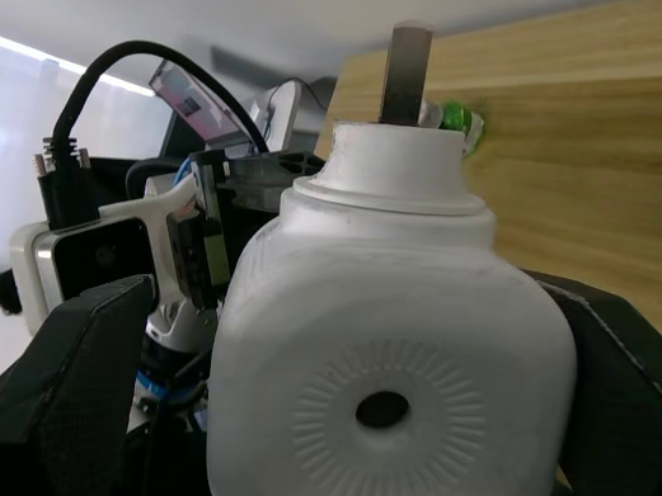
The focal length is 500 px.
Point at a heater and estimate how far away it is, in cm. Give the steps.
Location: (385, 402)
Edges: (217, 331), (571, 331)
Apparent span = 571 − 217 = 354 px
Physical span ≈ 5.4 cm
Distance = focal length × physical span / apparent span = 500 × 5.4 / 354 = 7.6 cm
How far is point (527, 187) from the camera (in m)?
0.383
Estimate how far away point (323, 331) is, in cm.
7.3
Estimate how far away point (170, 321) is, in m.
0.314
